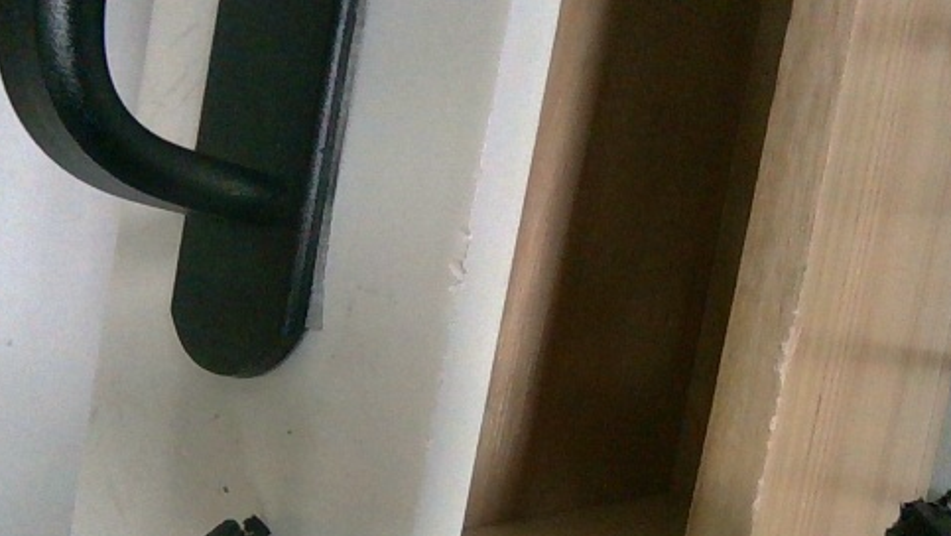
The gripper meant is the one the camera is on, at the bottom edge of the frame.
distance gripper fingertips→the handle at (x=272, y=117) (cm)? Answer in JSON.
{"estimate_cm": 6.4}
